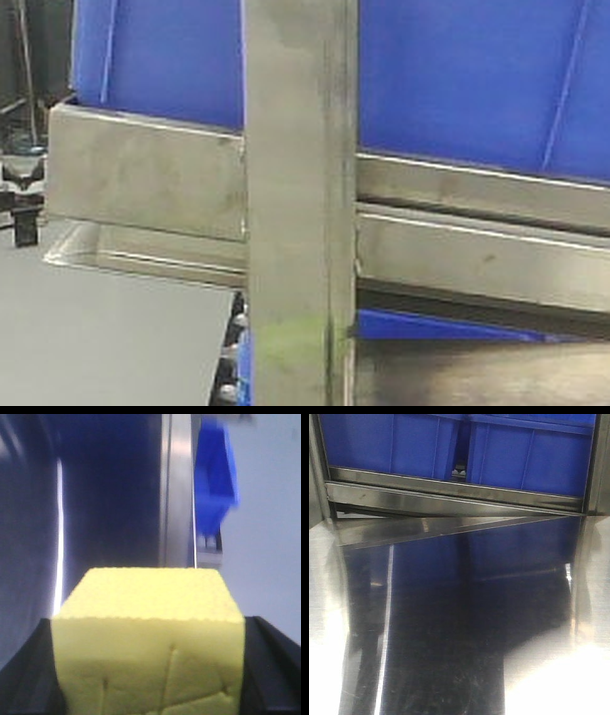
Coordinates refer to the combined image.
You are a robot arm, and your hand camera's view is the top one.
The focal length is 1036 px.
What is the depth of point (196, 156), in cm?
65.4
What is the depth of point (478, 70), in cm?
66.4
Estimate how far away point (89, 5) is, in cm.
68.4
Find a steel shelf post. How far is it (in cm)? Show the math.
Pixel: (299, 121)
Opposite edges: (244, 163), (356, 163)
Size in pixels = 356 - 244 = 112 px
Real size ≈ 6.6 cm
Distance = focal length * real size / size in pixels = 1036 * 6.6 / 112 = 61.0 cm
